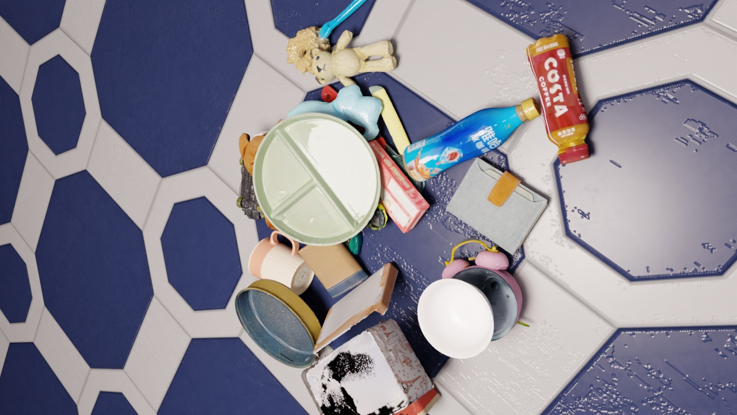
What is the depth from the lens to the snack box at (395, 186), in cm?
90.4
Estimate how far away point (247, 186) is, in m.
1.054
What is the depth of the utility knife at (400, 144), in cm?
90.5
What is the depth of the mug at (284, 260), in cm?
103.1
